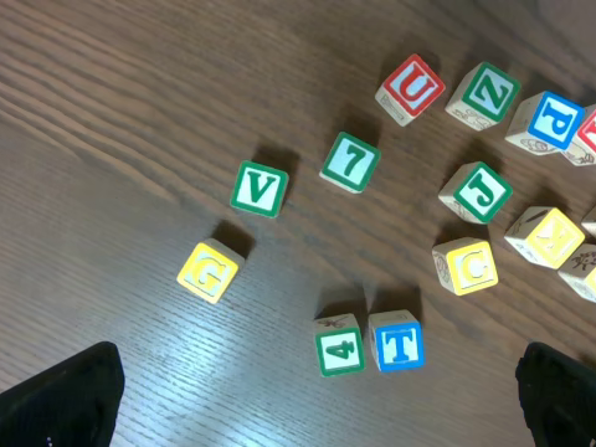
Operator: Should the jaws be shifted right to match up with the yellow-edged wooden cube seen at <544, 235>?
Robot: yes
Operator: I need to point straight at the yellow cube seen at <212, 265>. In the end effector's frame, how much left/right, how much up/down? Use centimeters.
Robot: left by 6.6 centimeters; down by 6.5 centimeters
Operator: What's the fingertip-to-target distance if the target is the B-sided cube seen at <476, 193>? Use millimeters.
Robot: 202 millimeters
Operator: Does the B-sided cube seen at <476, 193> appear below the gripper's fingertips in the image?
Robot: no
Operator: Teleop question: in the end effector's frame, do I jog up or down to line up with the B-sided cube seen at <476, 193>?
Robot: down
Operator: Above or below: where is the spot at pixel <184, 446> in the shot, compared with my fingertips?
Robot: below
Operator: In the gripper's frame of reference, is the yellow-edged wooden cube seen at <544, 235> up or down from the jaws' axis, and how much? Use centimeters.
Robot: down by 5.0 centimeters
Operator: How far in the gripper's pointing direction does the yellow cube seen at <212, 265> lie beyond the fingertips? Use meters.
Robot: 0.149 meters
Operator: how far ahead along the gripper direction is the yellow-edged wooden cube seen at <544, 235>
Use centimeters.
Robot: 16.3 centimeters
